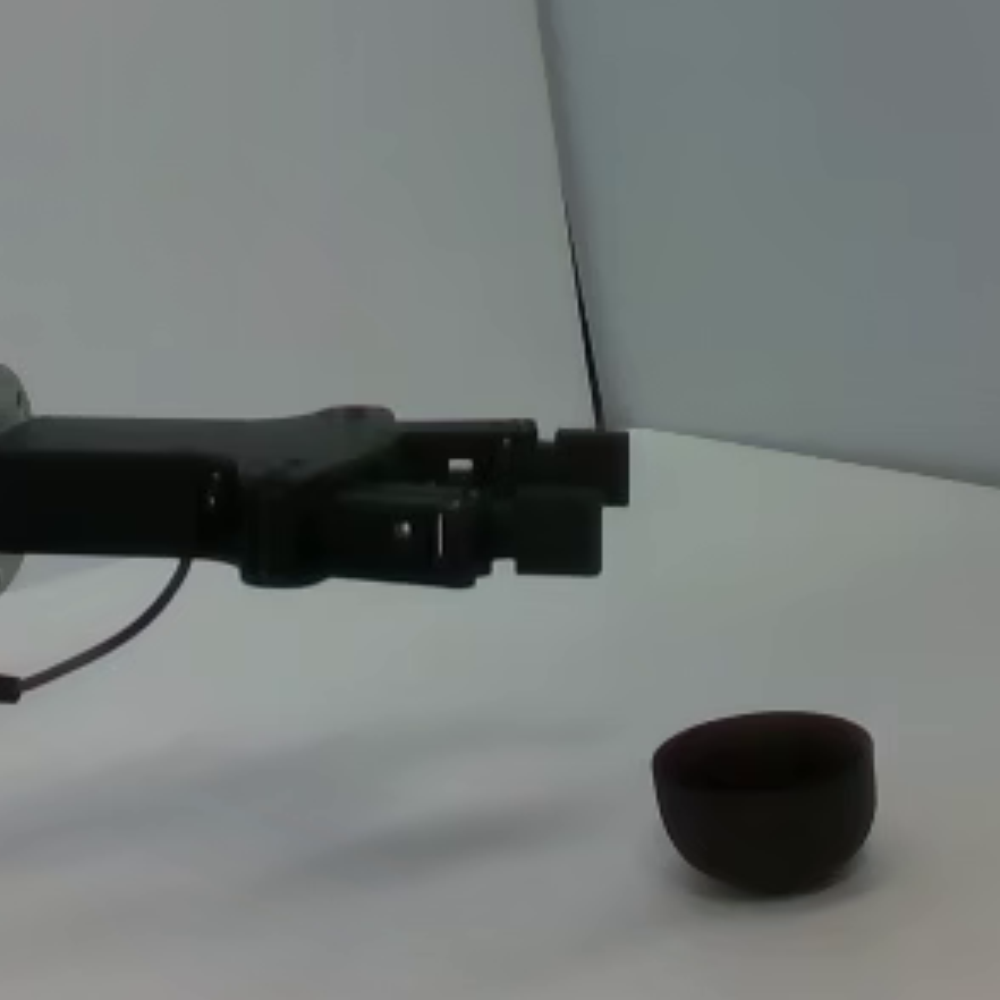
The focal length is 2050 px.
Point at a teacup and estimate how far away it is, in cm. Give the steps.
Position in the image: (763, 801)
Edge pixels: (658, 804), (875, 804)
Size in pixels = 875 - 658 = 217 px
Real size ≈ 5.0 cm
Distance = focal length · real size / size in pixels = 2050 · 5.0 / 217 = 47.2 cm
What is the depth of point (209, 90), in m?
0.92
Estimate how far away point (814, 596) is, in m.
0.70
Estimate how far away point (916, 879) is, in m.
0.47
